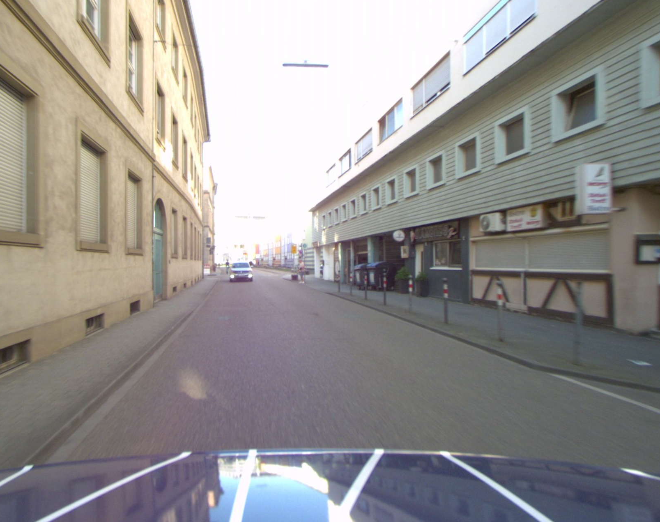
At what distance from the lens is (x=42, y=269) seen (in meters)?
4.90

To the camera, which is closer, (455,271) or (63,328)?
(63,328)

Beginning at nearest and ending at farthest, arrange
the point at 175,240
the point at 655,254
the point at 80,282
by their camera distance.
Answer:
1. the point at 80,282
2. the point at 655,254
3. the point at 175,240

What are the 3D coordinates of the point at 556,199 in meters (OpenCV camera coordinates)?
(5.02, -1.43, 9.96)

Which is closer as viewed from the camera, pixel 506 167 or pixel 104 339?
pixel 104 339

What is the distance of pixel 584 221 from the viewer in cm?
862

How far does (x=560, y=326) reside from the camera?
10275mm

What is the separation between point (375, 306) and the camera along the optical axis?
13794 millimetres

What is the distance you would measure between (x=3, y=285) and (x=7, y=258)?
0.35 metres

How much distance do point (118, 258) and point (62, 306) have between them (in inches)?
114

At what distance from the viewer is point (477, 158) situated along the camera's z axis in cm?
1299

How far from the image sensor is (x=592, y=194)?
853cm

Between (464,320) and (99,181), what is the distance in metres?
9.90

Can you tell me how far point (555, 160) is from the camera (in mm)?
9972

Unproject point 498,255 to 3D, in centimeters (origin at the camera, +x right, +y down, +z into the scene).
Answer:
(477, -17, 1246)

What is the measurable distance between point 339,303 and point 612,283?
26.7 ft

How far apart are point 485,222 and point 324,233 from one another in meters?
20.1

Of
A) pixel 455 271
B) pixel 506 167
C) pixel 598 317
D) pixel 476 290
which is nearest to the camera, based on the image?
pixel 598 317

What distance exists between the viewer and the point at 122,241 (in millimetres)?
8471

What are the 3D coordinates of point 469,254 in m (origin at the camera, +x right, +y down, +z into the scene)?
(4.35, -0.21, 13.65)

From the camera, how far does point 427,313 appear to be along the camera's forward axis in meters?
12.3

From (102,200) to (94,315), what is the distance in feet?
8.19

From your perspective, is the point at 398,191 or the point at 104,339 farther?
the point at 398,191
